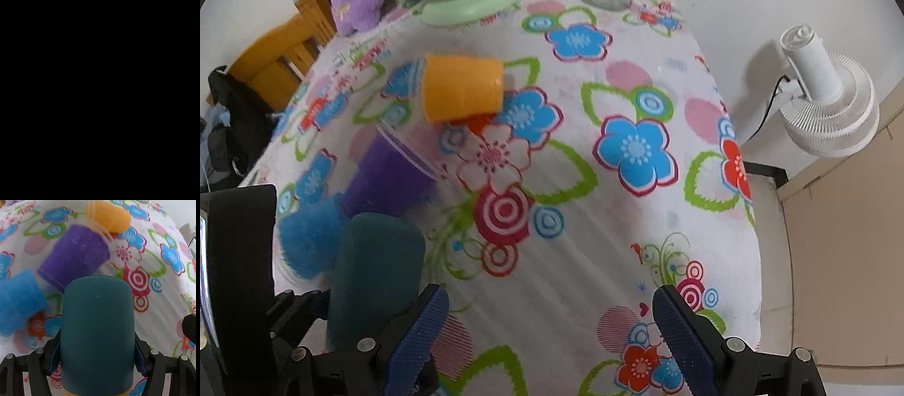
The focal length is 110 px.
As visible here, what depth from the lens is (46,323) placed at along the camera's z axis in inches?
5.33

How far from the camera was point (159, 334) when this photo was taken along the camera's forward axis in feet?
0.498

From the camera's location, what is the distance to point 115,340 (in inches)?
2.86

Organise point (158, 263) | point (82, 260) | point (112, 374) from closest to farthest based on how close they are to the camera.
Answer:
point (112, 374) < point (82, 260) < point (158, 263)

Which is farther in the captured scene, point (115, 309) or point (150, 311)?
point (150, 311)

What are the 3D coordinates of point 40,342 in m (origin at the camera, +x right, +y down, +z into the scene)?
(-0.079, 0.061, 0.127)

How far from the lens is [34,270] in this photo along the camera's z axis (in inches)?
5.95

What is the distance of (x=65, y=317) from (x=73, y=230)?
0.091m

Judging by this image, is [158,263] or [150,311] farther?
[158,263]

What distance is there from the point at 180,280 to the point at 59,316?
9.57 inches

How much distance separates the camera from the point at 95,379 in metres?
0.061

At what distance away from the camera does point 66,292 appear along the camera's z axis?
8.8 centimetres

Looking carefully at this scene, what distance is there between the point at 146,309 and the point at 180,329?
3.71 inches

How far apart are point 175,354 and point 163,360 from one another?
141 mm

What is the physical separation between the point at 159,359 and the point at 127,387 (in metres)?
0.035

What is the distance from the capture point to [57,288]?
10.7 centimetres

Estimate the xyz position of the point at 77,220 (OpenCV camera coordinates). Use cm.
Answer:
(-4.2, -16.7, 19.0)

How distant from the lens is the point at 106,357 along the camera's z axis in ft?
0.222

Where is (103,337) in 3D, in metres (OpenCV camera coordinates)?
(0.004, 0.027, 0.071)

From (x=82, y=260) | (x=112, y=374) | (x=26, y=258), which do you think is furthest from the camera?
(x=26, y=258)

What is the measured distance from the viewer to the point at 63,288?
108 mm

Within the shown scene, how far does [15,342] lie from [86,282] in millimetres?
144

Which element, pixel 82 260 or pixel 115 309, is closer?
pixel 115 309
